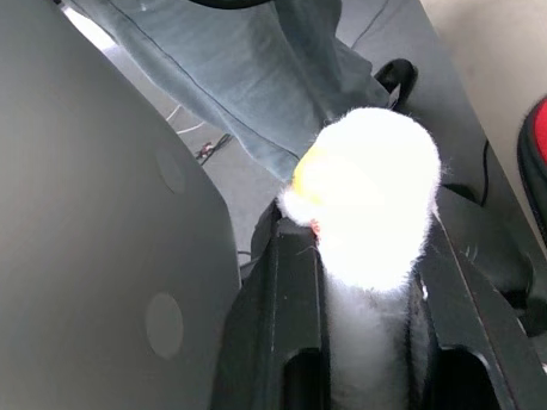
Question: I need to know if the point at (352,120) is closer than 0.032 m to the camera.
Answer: No.

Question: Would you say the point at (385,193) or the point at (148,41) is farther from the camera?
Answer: The point at (148,41).

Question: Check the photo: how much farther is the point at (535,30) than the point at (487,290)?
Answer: About 0.150 m.

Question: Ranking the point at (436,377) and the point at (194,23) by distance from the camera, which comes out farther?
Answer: The point at (194,23).

